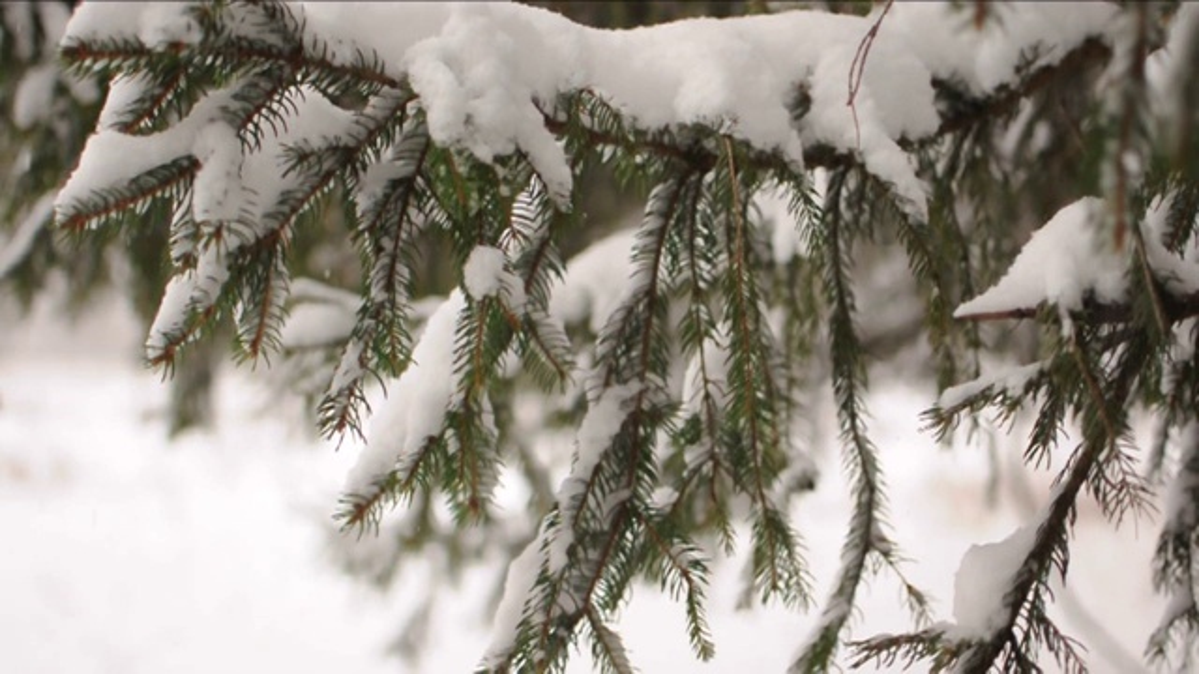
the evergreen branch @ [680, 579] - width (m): 0.029
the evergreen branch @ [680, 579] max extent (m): 0.098
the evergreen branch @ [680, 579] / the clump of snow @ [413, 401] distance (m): 0.203
